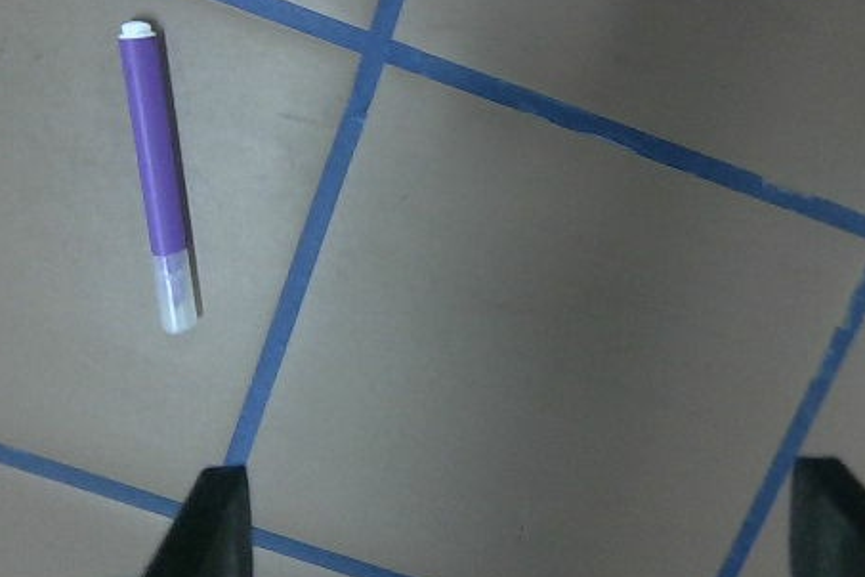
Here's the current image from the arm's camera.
**Question:** Identify whether the purple pen at x=142, y=54 is left or right of the gripper in the image.
**Answer:** left

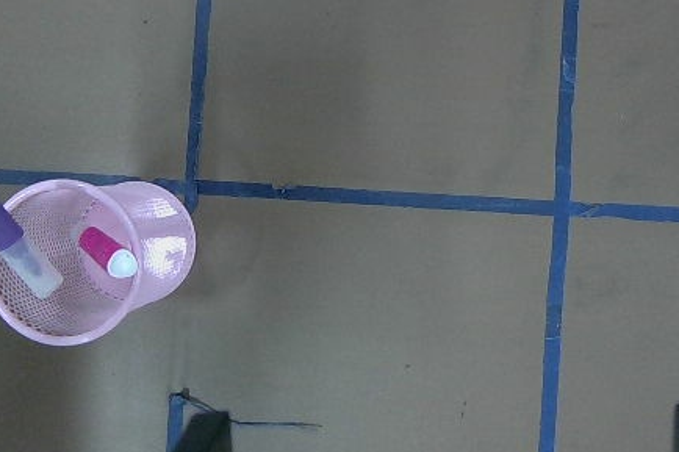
**Question:** Identify whether the pink cup at x=138, y=213 is left or right of the gripper in the image.
**Answer:** left

